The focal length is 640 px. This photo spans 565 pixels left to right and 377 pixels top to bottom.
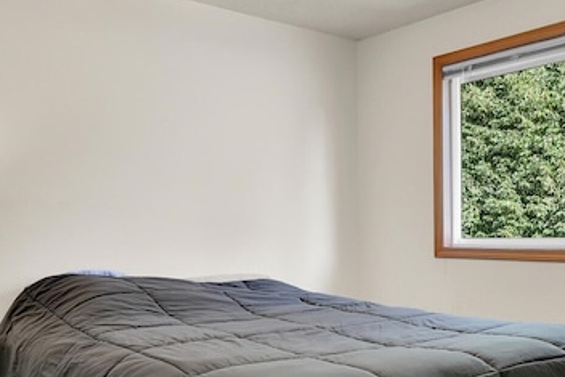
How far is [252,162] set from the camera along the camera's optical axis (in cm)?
388

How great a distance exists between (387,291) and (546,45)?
67.9 inches

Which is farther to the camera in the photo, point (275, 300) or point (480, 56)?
point (480, 56)

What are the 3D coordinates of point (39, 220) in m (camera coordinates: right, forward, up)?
(-1.17, 3.08, -0.16)

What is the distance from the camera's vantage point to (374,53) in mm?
4321

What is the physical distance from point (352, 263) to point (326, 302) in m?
1.38

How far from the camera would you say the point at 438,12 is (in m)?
3.85

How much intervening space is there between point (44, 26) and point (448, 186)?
2.39 metres

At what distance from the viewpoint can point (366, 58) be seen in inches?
173

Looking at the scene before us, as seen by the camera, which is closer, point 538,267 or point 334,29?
point 538,267

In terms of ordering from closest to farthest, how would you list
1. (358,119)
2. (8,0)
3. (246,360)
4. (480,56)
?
(246,360) → (8,0) → (480,56) → (358,119)

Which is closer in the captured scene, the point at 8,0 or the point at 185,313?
the point at 185,313

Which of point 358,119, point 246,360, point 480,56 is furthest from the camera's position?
point 358,119

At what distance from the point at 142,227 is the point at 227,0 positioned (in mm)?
1346

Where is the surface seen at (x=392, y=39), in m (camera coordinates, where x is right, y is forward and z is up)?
(0.71, 4.20, 0.95)

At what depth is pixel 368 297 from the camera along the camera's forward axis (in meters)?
4.24

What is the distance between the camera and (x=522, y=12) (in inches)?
136

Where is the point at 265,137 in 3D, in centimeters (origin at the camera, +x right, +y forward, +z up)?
(-10, 395, 31)

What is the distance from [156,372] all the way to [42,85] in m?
1.99

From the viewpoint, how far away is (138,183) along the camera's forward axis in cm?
340

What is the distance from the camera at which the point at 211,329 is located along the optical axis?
88.7 inches

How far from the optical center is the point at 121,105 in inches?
133

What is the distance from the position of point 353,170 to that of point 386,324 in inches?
85.6
